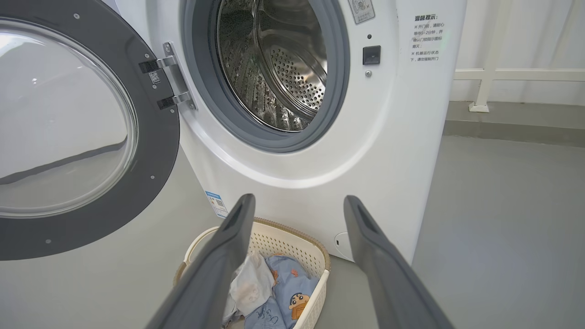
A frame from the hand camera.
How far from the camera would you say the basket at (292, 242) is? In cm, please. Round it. 49
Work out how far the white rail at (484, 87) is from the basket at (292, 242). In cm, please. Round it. 96
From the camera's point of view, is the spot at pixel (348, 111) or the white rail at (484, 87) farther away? white rail at (484, 87)
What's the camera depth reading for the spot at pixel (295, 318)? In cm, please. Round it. 39
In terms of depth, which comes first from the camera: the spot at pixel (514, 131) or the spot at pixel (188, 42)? spot at pixel (188, 42)
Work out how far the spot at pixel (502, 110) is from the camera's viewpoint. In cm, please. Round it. 89
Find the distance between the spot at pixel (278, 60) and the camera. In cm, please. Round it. 60
